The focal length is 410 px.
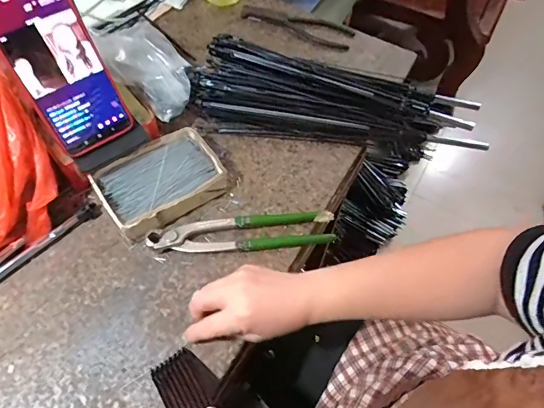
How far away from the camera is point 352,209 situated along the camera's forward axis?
1198 millimetres

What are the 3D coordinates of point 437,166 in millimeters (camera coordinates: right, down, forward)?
(521, -117, 1301)

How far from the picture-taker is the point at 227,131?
1.745ft

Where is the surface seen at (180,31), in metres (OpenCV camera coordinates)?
(-0.141, -0.265, 0.630)

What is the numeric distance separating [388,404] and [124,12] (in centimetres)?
64.4

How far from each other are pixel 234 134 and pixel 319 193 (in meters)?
0.136

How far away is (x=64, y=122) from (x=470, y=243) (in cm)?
40.4

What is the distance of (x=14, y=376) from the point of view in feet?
1.228

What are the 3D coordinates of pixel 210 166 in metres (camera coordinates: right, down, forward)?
(-0.071, -0.044, 0.478)

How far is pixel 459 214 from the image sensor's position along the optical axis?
4.727ft

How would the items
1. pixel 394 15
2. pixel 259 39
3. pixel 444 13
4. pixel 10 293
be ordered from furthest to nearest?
pixel 394 15
pixel 444 13
pixel 259 39
pixel 10 293

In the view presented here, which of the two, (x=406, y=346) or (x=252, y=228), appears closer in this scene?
(x=252, y=228)

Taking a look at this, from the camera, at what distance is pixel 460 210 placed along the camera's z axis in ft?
4.737

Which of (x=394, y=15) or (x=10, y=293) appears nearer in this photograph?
(x=10, y=293)

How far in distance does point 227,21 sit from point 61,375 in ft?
1.776

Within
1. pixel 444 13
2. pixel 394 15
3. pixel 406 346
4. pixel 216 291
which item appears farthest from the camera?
pixel 394 15

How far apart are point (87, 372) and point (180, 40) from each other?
0.469 metres

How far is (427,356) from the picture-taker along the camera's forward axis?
462mm

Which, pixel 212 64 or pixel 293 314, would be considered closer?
pixel 293 314

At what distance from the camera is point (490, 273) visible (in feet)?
1.169

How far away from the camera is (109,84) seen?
420mm

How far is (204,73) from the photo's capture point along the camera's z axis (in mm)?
540

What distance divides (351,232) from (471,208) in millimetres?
542
